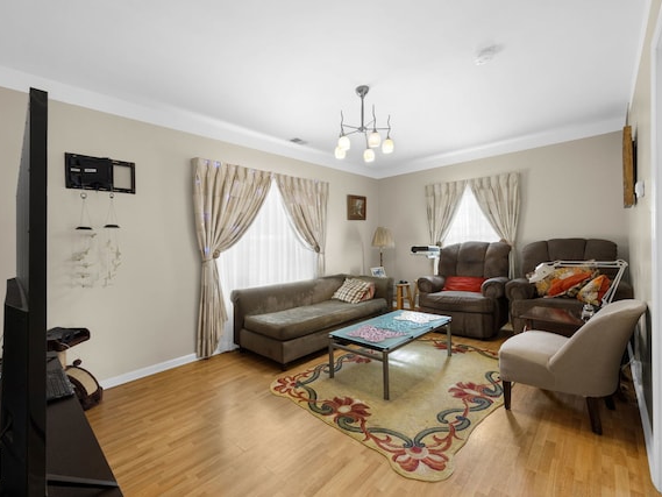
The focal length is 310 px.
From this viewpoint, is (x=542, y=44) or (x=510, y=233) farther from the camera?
(x=510, y=233)

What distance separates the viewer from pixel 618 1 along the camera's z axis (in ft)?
6.19

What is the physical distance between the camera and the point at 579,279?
3.39 meters

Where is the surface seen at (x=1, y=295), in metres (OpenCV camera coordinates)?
(-2.44, 0.34, 2.25)

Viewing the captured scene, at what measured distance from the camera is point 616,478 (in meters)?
1.65

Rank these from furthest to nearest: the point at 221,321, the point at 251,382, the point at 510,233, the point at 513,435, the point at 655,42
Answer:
the point at 510,233 > the point at 221,321 > the point at 251,382 > the point at 513,435 > the point at 655,42

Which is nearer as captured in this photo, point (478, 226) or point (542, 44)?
point (542, 44)

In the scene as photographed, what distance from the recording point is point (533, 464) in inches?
69.2

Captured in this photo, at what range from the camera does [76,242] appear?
2.58 meters

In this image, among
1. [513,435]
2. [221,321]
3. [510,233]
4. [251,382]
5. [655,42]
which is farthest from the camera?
[510,233]

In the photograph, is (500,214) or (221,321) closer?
(221,321)

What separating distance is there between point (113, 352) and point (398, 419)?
2493 mm

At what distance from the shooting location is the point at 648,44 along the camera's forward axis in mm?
1887

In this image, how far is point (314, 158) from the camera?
4.71 m

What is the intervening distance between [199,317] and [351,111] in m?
2.71

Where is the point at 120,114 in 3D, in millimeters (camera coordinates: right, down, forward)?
(-1942, -1233, 2830)

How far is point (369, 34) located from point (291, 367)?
288cm

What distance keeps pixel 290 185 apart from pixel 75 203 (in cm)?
239

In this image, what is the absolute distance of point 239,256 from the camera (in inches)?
149

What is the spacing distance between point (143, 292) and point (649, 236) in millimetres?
3826

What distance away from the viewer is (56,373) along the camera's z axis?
1519mm

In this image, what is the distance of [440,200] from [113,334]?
15.3ft

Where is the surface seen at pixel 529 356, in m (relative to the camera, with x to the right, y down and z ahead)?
(1.35, 0.73, 2.17)
